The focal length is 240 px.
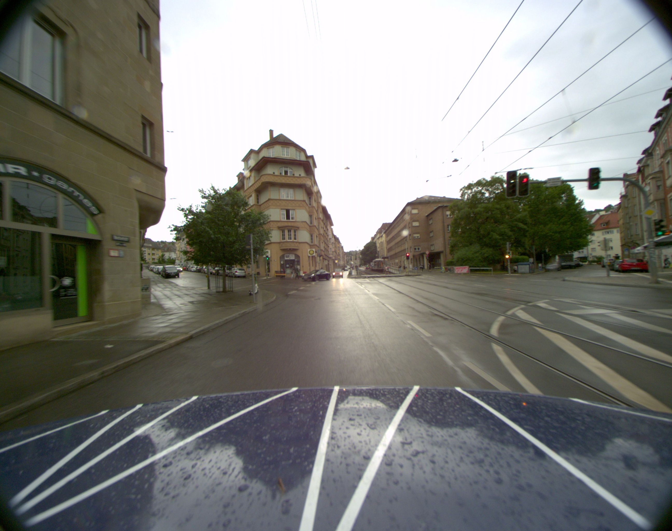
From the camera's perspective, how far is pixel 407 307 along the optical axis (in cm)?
905

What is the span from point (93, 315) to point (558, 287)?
20061 mm

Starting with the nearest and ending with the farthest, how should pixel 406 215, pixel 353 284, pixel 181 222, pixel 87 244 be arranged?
pixel 87 244 → pixel 181 222 → pixel 353 284 → pixel 406 215

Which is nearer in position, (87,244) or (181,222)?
(87,244)

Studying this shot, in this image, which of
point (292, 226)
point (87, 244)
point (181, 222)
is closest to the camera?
point (87, 244)

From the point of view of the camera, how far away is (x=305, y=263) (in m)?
35.5

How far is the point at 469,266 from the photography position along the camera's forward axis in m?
34.5

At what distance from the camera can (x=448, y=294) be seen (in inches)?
483

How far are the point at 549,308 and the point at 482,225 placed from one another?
34.1m

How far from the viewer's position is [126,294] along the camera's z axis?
6938mm

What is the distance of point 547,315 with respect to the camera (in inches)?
267

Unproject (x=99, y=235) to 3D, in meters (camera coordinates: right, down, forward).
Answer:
(-6.35, -0.87, 6.30)

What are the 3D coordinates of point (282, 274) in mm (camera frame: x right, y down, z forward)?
(-7838, 945, 33810)

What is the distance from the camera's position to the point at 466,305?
29.9 feet

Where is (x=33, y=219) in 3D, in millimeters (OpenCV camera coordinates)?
(-8482, -1354, 6583)

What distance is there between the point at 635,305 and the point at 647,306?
0.25 meters

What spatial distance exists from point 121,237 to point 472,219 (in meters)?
42.4

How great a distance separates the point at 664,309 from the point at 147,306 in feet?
59.8

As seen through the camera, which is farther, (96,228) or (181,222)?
(181,222)

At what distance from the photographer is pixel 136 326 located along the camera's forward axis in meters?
6.74

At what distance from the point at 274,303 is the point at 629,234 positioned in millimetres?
80423

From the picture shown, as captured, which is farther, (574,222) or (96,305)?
(574,222)

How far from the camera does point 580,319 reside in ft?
20.6
